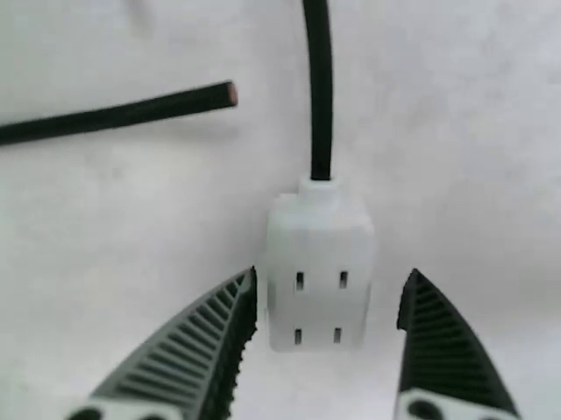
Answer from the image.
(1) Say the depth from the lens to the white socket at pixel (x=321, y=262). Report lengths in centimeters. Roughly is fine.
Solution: Approximately 11 centimeters.
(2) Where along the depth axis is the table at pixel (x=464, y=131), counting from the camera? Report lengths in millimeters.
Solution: Depth: 106 millimeters.
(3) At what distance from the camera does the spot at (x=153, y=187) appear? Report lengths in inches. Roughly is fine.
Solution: 4 inches or so.
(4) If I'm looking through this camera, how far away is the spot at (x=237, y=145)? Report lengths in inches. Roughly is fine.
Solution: Roughly 4 inches.
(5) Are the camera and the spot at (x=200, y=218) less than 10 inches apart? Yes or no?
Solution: yes
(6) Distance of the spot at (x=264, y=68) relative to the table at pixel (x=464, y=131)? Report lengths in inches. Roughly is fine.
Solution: Roughly 2 inches in a straight line.
